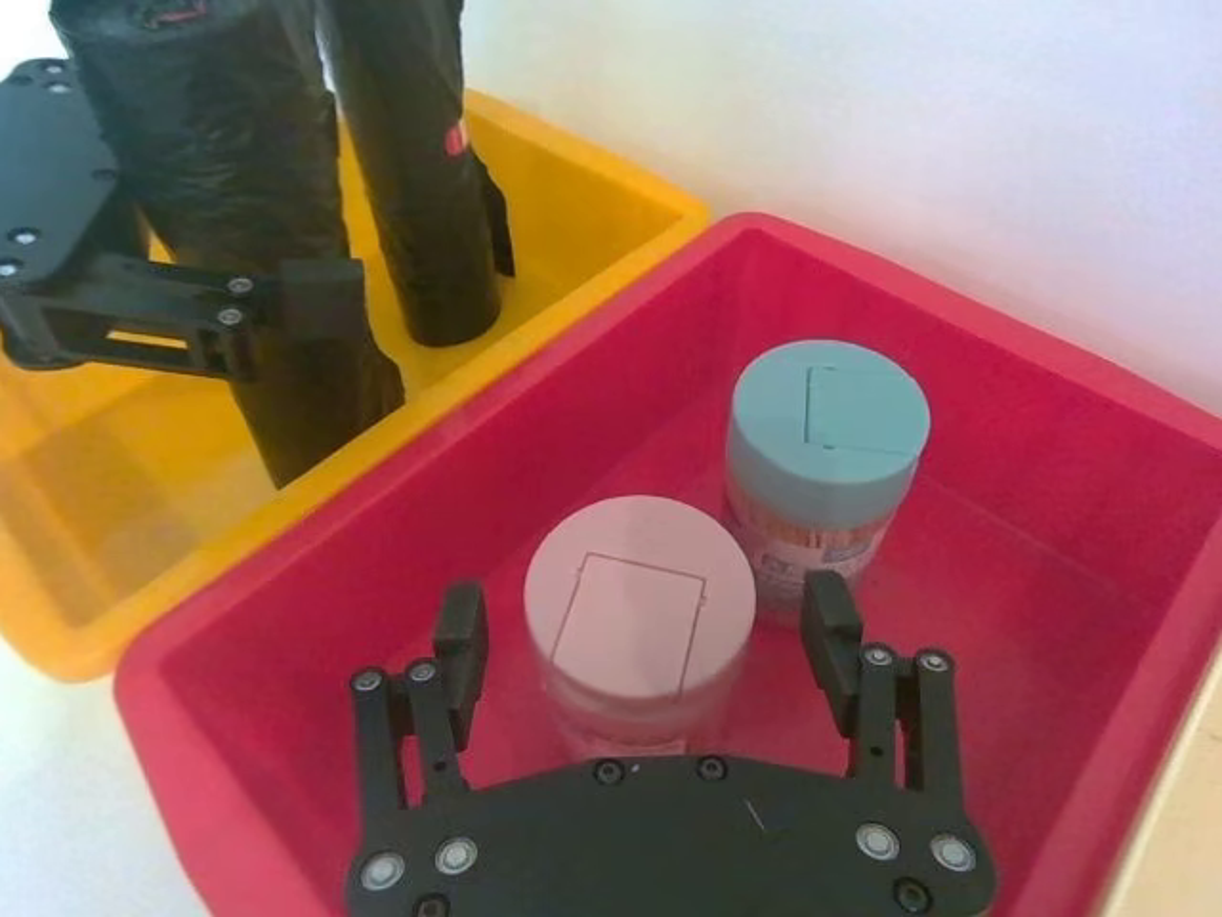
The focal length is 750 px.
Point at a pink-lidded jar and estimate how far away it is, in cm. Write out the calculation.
Pixel: (632, 598)
Opposite edges: (527, 624), (753, 624)
Apparent span = 753 − 527 = 226 px
True span ≈ 4.6 cm
Distance = focal length × true span ÷ apparent span = 750 × 4.6 ÷ 226 = 15.3 cm
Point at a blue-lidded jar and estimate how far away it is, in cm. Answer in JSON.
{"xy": [825, 447], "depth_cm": 18.2}
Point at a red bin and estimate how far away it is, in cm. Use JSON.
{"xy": [1072, 495], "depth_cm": 23.0}
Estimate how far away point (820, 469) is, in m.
0.179
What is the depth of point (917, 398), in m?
0.188
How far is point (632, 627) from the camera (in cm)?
15.3
